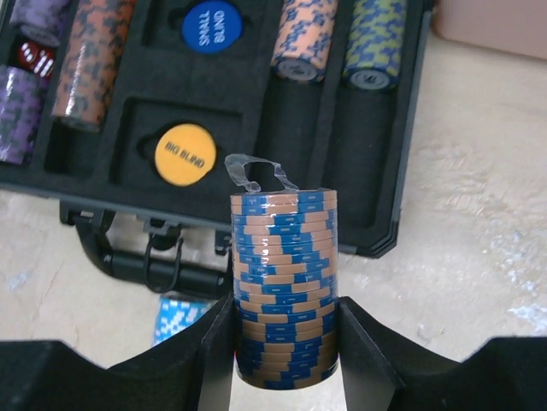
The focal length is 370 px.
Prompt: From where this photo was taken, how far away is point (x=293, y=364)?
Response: 4.7 inches

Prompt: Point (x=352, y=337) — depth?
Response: 4.0 inches

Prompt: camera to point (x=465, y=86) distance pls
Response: 12.2 inches

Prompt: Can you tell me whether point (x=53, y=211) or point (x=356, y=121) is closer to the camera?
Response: Point (x=356, y=121)

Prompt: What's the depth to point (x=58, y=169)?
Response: 11.7 inches

